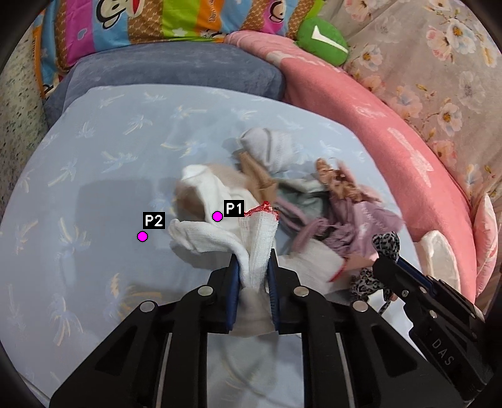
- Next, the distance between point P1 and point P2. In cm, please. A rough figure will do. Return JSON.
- {"answer_cm": 9}
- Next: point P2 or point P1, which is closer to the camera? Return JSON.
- {"answer": "point P1"}
